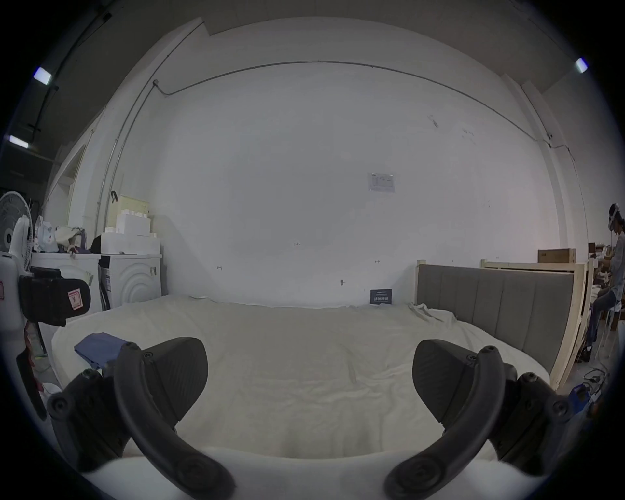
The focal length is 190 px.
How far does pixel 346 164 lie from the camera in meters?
1.39

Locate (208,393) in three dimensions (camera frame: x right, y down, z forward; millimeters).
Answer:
(-274, 377, 340)

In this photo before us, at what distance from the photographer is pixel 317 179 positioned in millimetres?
1391

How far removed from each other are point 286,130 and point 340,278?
1.35 m

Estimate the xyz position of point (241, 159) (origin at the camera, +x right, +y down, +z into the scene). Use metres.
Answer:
(-0.619, -0.793, 1.413)

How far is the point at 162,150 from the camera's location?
56.74 inches

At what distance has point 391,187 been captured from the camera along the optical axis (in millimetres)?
1374

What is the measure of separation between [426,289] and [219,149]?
6.788 ft

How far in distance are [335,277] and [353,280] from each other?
0.14 meters

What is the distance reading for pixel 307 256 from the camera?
1.37m

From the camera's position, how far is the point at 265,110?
1421mm

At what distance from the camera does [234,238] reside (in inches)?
54.77

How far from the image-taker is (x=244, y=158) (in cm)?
141.3

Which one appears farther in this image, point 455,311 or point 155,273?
point 155,273

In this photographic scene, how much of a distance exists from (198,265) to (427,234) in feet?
6.42

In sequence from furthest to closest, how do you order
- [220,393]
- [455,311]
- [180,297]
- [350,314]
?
[180,297] > [350,314] > [455,311] > [220,393]

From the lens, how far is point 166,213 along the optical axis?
1.42m

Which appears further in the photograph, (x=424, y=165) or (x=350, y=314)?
(x=424, y=165)

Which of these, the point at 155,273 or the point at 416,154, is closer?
the point at 155,273

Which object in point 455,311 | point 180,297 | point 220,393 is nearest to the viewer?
point 220,393

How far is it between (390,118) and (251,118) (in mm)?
1344

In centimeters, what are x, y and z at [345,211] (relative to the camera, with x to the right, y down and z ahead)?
(25.0, -29.7, 137.6)

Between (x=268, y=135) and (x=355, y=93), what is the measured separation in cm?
101.1
